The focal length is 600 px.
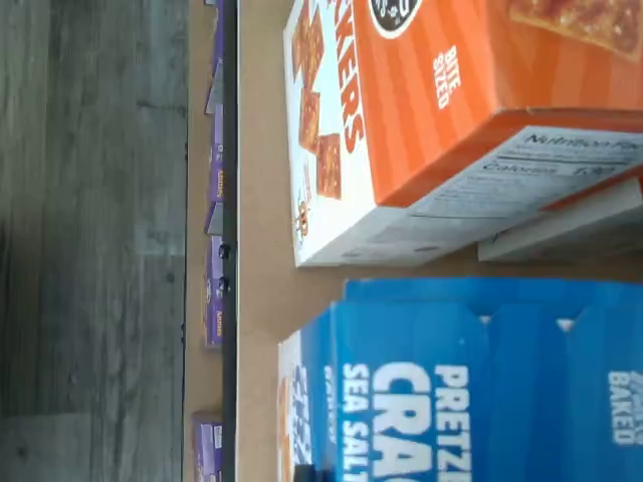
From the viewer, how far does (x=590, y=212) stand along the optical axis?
0.266 metres

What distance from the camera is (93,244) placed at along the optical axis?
98.5cm

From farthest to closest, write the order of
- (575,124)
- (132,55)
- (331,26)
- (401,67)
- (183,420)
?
1. (132,55)
2. (183,420)
3. (331,26)
4. (401,67)
5. (575,124)

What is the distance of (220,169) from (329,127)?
0.563m

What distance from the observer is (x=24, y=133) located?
991 mm

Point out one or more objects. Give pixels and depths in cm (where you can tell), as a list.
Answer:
- box (472, 403)
- tan shelf board (262, 201): 33.2 cm

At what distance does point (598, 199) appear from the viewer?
261mm

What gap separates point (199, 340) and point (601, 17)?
0.852 metres

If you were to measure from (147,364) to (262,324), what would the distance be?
714 millimetres

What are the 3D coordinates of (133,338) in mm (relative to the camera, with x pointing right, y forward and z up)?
(-315, 972, -139)

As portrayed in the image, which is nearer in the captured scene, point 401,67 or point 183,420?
point 401,67

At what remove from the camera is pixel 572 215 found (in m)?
0.278

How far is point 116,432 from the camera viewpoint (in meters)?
0.938

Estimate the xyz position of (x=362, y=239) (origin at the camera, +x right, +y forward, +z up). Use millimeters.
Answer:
(14, 261, 5)

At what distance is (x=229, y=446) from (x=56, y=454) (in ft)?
2.309

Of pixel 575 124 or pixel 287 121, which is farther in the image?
pixel 287 121

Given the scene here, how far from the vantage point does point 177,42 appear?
1.090m

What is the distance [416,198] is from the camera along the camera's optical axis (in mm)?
199
